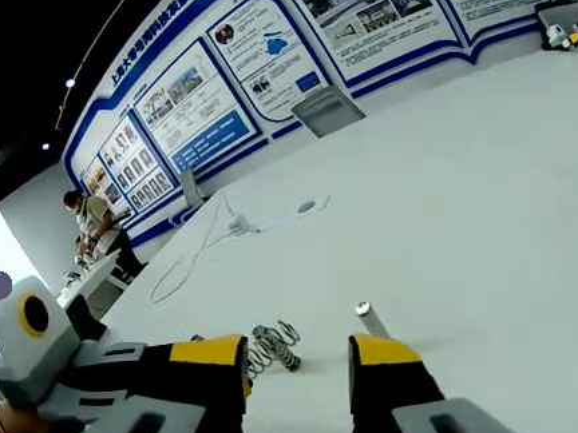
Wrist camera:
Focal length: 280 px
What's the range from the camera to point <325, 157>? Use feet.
Roughly 2.6 feet
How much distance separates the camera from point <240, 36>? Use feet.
Roughly 6.3 feet
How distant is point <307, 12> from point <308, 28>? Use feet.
Roughly 0.4 feet
